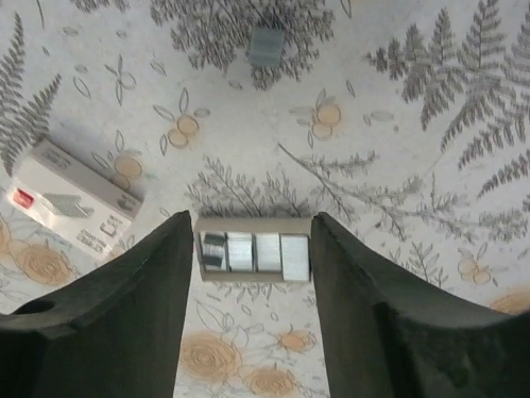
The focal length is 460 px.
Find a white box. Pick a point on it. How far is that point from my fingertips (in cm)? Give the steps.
Where the fingertips would meet: at (250, 221), depth: about 14.9 cm
White box: at (58, 192), depth: about 20.4 cm
Ahead = object depth - fingertip depth = 20.4 - 14.9 = 5.5 cm
Right of the fingertips: about -8.6 cm
Down from the fingertips: about -0.6 cm
Total distance = sqrt(ahead^2 + right^2 + down^2) = sqrt(5.5^2 + (-8.6)^2 + (-0.6)^2) = 10.2 cm
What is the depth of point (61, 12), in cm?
18.4
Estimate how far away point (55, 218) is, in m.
0.210
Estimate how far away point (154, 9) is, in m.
0.180
